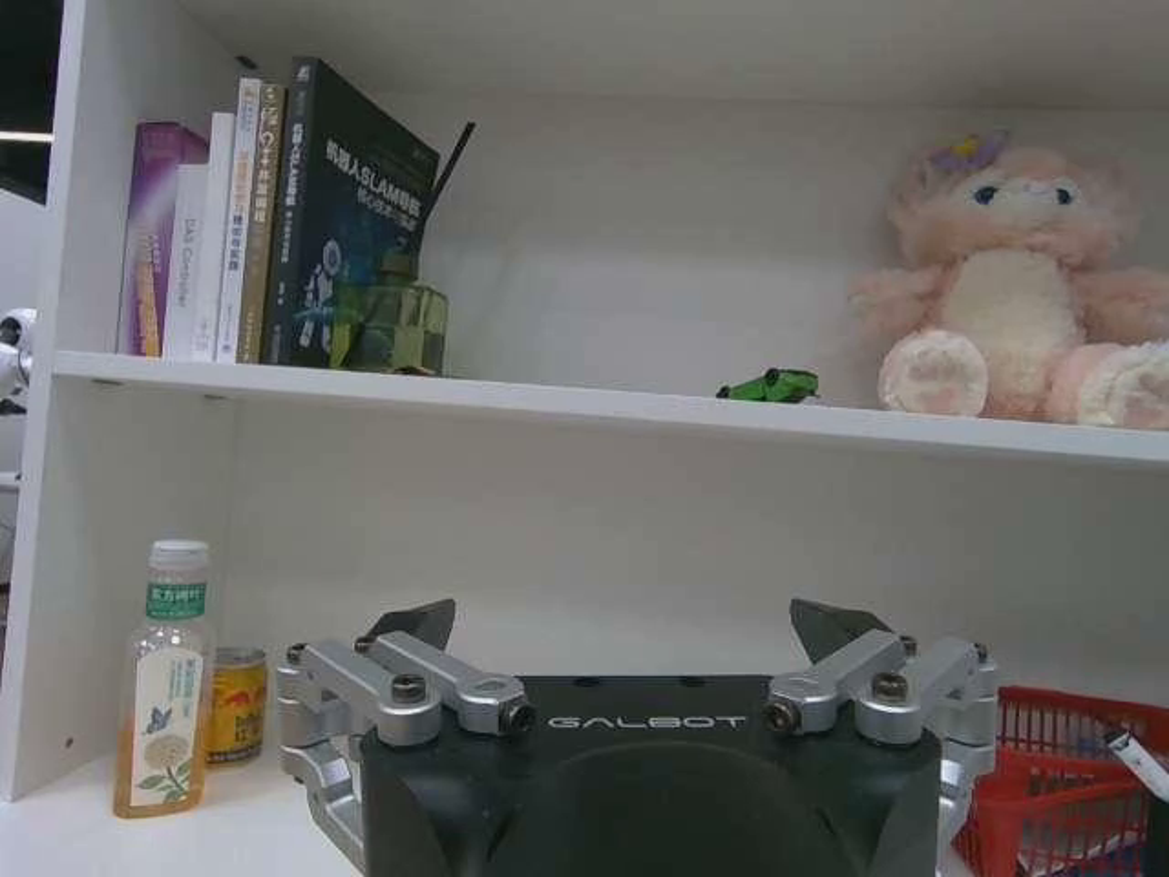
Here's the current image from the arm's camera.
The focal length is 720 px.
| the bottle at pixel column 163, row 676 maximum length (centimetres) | 20.9 |
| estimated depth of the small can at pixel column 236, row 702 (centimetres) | 62.2 |
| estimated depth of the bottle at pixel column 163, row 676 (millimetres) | 535 |
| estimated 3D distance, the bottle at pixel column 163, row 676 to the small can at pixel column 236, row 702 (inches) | 4.0 |
